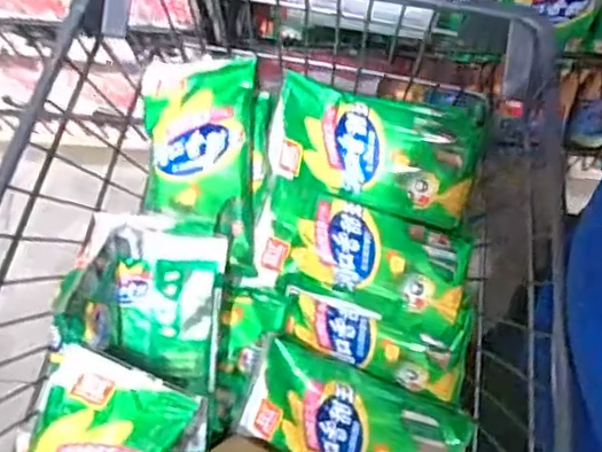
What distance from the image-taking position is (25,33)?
0.830m

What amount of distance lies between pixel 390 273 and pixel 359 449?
157mm

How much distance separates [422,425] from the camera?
24.69 inches

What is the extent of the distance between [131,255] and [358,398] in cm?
23.2

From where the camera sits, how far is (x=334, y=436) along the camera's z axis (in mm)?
628

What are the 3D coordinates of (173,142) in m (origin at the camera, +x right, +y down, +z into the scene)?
(-0.116, -0.076, 0.655)

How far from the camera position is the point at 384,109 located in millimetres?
678

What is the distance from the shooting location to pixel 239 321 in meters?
0.672

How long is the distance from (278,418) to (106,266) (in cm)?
20.9

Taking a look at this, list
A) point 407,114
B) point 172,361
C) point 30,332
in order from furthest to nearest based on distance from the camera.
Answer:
point 30,332 → point 407,114 → point 172,361

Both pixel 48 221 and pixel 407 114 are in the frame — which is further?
pixel 48 221

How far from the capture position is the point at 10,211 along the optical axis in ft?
3.789

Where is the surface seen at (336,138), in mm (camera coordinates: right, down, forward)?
(33, -81, 663)

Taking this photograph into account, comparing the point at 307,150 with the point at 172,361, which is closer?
the point at 172,361

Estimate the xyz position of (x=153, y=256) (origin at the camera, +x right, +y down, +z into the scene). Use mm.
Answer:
(-126, 26, 613)

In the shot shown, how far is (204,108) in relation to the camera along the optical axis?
658 millimetres

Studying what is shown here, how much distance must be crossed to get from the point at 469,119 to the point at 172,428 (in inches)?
15.10

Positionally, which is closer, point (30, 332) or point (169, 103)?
point (169, 103)

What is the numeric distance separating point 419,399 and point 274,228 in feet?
0.662

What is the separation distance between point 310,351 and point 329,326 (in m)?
0.029

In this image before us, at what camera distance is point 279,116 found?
2.304 feet

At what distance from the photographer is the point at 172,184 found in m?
0.645

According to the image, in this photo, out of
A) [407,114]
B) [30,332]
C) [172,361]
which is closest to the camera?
[172,361]
